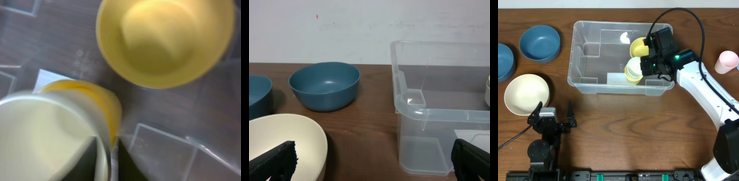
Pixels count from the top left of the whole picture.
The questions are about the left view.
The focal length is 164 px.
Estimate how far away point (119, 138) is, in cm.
22.3
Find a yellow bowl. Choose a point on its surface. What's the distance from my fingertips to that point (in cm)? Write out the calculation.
Where the fingertips would meet: pixel (105, 149), depth: about 9.5 cm
Yellow bowl: pixel (164, 40), depth: about 19.6 cm
Forward = object depth - fingertip depth = 19.6 - 9.5 = 10.1 cm
Right of the fingertips: about 7.1 cm
Down from the fingertips: about -9.4 cm
Straight-line distance = sqrt(forward^2 + right^2 + down^2) = sqrt(10.1^2 + 7.1^2 + (-9.4)^2) = 15.5 cm
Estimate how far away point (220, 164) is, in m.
0.196
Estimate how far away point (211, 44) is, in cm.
15.5
